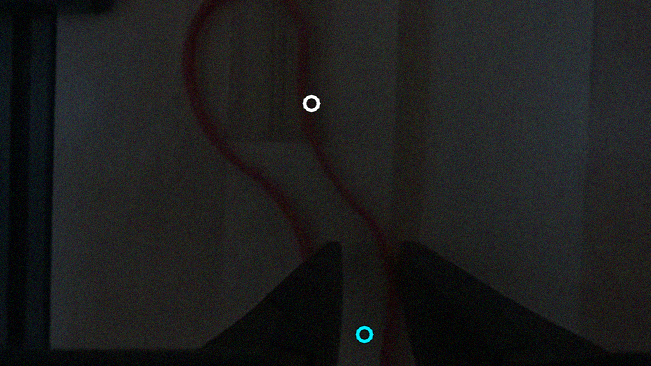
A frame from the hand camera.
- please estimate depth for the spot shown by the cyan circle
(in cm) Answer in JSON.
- {"result_cm": 10.9}
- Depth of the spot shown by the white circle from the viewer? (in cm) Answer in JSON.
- {"result_cm": 11.0}
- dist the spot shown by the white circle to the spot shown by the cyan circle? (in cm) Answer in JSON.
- {"result_cm": 5.8}
